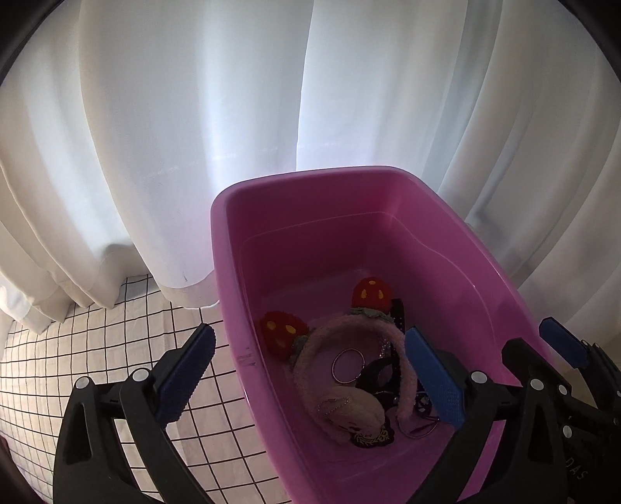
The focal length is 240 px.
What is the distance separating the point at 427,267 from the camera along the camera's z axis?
0.938 ft

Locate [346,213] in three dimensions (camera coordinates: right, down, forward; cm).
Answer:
(4.7, -6.0, 30.2)

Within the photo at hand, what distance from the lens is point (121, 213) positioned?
0.18 m

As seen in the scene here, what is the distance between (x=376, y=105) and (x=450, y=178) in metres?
0.18

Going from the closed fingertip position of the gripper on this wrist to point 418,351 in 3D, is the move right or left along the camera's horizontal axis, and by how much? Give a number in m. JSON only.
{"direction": "right", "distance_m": 0.048}

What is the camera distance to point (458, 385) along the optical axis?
6.1cm

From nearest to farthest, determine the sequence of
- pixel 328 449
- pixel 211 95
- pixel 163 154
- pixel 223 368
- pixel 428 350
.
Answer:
pixel 428 350
pixel 163 154
pixel 211 95
pixel 328 449
pixel 223 368

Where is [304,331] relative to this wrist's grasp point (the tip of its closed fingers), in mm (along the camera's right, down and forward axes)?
(-8, 58, 164)

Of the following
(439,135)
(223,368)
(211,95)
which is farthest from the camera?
(439,135)

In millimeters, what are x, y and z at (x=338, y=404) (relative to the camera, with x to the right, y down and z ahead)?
(28, 146, 207)

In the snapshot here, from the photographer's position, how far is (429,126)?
25.5 centimetres

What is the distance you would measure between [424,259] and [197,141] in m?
0.30

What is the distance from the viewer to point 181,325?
31.3 centimetres

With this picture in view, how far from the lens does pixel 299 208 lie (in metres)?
0.27

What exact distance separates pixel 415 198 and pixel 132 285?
1.548 ft

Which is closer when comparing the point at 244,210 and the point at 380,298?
the point at 244,210

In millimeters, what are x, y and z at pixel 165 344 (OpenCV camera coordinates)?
(-212, 126, 288)

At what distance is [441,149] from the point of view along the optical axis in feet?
1.09

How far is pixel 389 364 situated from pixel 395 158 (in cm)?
26.8

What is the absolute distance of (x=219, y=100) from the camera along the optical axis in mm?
206

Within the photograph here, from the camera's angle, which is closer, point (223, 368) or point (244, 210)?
point (244, 210)

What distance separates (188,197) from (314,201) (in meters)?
0.14

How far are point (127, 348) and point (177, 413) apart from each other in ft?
1.05

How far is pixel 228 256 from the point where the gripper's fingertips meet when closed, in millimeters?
80

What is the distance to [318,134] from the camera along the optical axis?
268 millimetres

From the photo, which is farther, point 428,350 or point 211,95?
point 211,95

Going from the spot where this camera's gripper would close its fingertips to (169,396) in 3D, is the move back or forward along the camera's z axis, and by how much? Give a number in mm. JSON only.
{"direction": "back", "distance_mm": 68}
